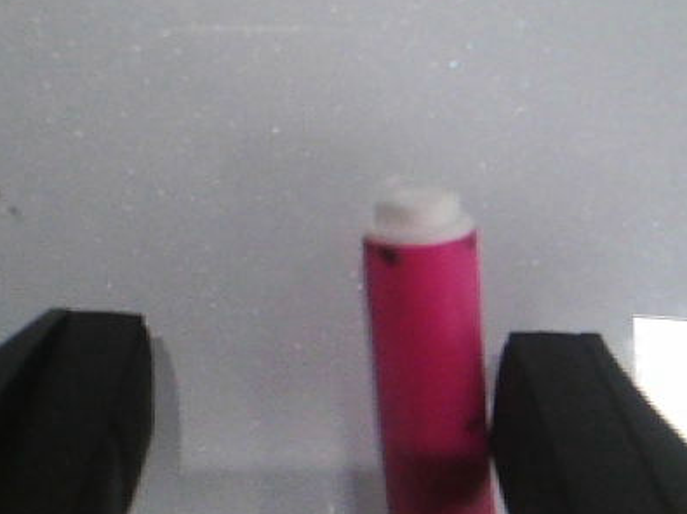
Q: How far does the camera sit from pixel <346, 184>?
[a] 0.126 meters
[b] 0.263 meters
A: a
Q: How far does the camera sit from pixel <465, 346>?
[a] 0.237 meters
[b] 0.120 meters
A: b
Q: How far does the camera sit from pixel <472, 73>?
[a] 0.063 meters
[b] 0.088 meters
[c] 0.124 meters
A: c
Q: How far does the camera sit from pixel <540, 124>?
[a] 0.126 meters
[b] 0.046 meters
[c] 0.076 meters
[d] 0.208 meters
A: a
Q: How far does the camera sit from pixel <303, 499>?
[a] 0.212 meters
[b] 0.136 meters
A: b
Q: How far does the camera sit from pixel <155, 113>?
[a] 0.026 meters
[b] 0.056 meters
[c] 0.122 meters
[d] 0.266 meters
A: c
